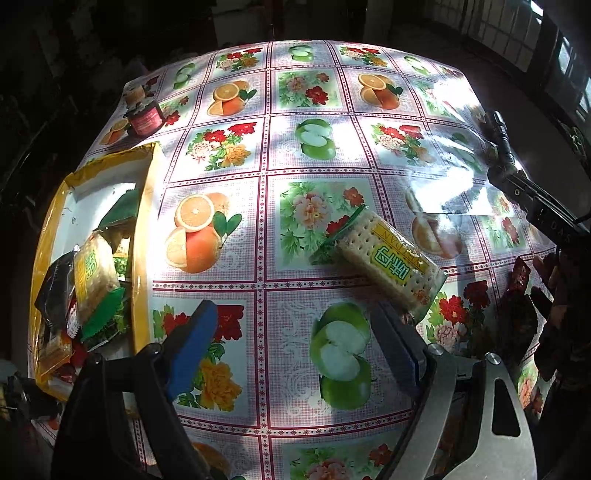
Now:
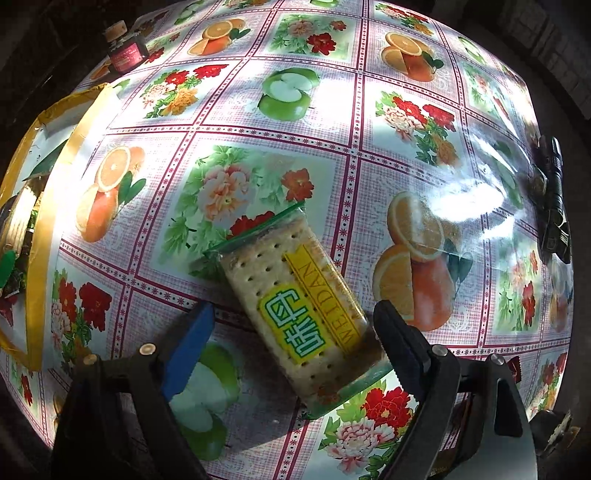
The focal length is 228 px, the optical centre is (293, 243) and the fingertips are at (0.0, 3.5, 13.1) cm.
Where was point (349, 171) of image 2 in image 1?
[377, 183]
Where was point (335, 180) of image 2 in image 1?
[372, 189]
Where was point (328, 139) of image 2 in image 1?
[357, 166]
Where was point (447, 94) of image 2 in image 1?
[411, 113]
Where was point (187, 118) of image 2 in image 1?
[251, 167]
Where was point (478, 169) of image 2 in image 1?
[446, 159]
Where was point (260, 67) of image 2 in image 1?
[284, 122]
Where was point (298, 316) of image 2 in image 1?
[392, 259]
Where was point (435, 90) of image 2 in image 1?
[403, 113]
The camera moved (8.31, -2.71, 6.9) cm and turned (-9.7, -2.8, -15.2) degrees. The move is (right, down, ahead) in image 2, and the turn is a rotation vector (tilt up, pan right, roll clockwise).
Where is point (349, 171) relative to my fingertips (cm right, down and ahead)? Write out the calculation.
Match in image 1: (377, 183)
Lens distortion: too large to triangulate
Depth ≈ 14.1 cm
Right of the camera ≈ 3.7 cm
Down from the camera ≈ -4.7 cm
Offset = (right, down, depth) - fingertips = (3.7, -4.7, 14.1) - (0.0, 3.5, 13.1) = (3.7, -8.2, 1.0) cm
Would closing now pinch that exact spot? no
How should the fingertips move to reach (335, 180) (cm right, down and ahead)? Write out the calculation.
Match in image 1: (372, 189)
Lens distortion: too large to triangulate
Depth ≈ 14.0 cm
Right of the camera ≈ 2.7 cm
Down from the camera ≈ -4.1 cm
Offset = (right, down, depth) - fingertips = (2.7, -4.1, 14.0) - (0.0, 3.5, 13.1) = (2.7, -7.6, 0.9) cm
Would closing now pinch that exact spot? no
